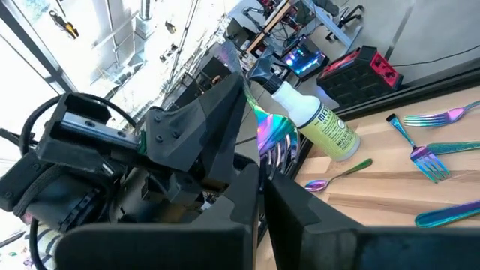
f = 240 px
> Where would you grab the spoon at pixel column 317, row 186, its left or right side, to pull it in toward the middle of the image?
left
> Which of the iridescent fork at pixel column 433, row 120 or the spoon at pixel column 317, row 186 sits with a smaller gap to the image's upper border?
the iridescent fork
> If this image were rotated 180 degrees, which side of the iridescent fork at pixel column 433, row 120 would the gripper be on, left or right?
right
> If paper is unrolled rightward across the image from beyond both, which of the spoon at pixel column 317, row 186 or the iridescent fork at pixel column 433, row 120 vanishes under it first?
the spoon
